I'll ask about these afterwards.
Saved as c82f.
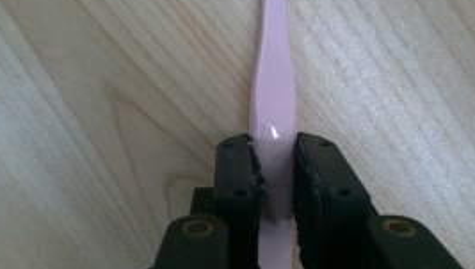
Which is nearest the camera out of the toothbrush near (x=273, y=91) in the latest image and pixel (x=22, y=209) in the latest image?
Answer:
The toothbrush near (x=273, y=91) in the latest image.
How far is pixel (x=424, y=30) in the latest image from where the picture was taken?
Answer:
10.9cm.
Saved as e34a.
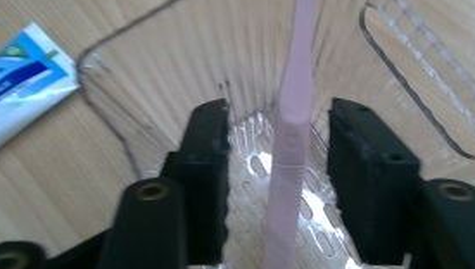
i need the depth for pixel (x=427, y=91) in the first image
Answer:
11.0cm.
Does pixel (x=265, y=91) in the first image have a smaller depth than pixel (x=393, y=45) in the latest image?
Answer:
Yes.
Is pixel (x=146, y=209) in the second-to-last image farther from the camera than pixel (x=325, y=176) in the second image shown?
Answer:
No.
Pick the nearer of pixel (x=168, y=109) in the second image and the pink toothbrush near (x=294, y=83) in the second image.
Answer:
The pink toothbrush near (x=294, y=83) in the second image.
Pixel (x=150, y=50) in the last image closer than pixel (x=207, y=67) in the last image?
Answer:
Yes.
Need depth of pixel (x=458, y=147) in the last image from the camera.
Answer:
20.4cm.
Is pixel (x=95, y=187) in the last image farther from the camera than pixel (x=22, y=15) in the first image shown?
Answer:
Yes.
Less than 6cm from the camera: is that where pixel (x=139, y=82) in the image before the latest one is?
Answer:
No.
